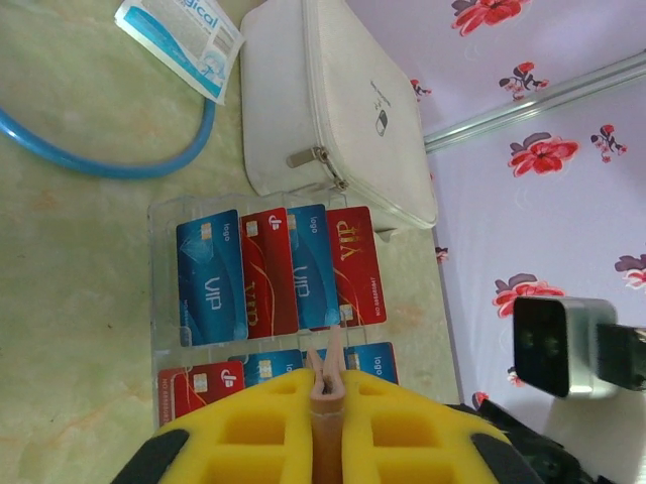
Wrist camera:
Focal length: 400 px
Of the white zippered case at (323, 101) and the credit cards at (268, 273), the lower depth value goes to the credit cards.
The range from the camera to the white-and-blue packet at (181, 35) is 31.9 centimetres.
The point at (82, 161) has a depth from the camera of 23.5 centimetres.
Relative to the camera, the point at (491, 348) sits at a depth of 75.0 centimetres.
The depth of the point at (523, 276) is 74.1 centimetres.
